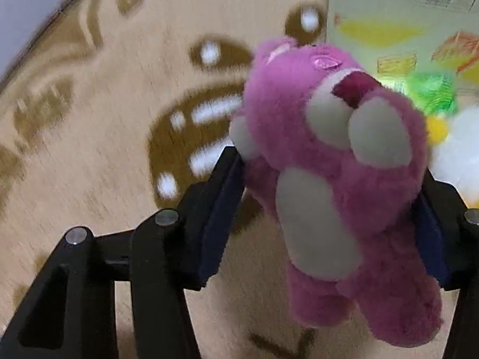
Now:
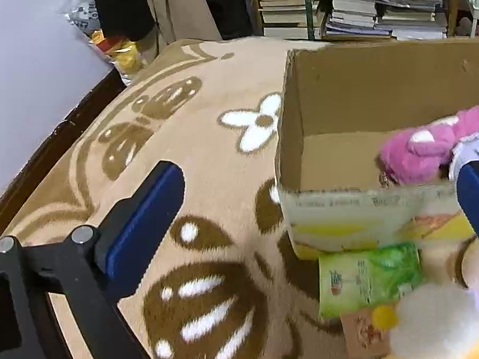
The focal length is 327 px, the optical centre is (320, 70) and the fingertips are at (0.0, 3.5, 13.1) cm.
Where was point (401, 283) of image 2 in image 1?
[439, 108]
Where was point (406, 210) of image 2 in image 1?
[453, 19]
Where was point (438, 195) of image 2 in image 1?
out of view
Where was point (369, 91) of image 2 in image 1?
out of view
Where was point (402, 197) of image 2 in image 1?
out of view
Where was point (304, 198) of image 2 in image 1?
out of view
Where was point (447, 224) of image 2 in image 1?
out of view
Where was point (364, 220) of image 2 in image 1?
[410, 24]
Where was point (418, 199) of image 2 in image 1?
[469, 2]
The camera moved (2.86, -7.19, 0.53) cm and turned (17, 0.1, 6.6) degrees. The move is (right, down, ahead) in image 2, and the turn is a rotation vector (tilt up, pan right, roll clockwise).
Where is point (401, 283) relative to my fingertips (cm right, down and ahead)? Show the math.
In image 1: (439, 108)
Lens distortion: too large to triangulate
Depth ≈ 18.8 cm
Right of the camera ≈ 5.6 cm
Down from the camera ≈ 15.0 cm
Offset = (right, down, depth) - fingertips = (5.6, 15.0, 18.8) - (0.0, 3.5, 13.1) = (5.6, 11.5, 5.7) cm
If I closed now, would that point be between the fingertips? no
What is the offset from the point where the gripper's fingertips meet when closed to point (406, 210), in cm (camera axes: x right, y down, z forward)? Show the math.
In image 1: (453, 19)
Lens distortion: too large to triangulate
Depth ≈ 18.3 cm
Right of the camera ≈ 5.3 cm
Down from the camera ≈ 8.7 cm
Offset = (right, down, depth) - fingertips = (5.3, 8.7, 18.3) - (0.0, 3.5, 13.1) = (5.3, 5.2, 5.2) cm
If I closed now, would that point be between the fingertips? no
